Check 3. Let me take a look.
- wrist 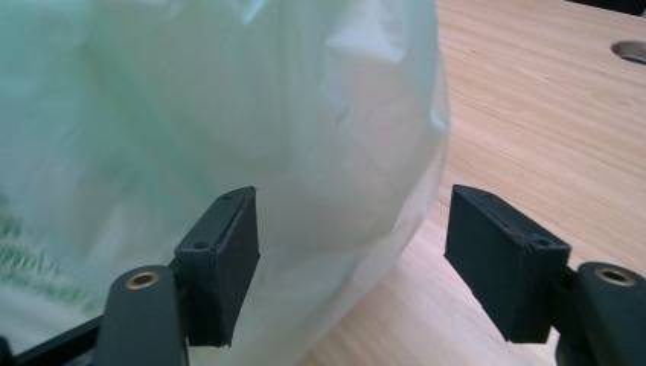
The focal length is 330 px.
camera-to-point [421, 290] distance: 17.6 centimeters
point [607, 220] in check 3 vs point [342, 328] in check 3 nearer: point [342, 328] in check 3
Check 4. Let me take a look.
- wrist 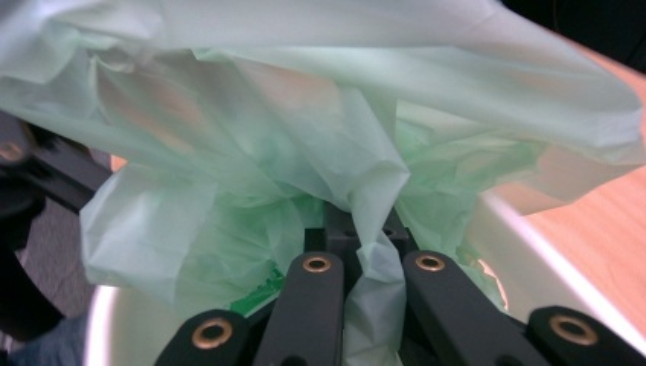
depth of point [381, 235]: 8.2 centimeters
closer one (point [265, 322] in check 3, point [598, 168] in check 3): point [265, 322] in check 3
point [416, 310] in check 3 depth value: 16.9 centimeters
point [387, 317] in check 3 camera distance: 16.8 centimeters
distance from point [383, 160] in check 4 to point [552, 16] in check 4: 153.4 centimeters
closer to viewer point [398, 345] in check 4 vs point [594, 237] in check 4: point [398, 345] in check 4
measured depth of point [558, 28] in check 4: 123.4 centimeters
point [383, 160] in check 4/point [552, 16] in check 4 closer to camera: point [383, 160] in check 4
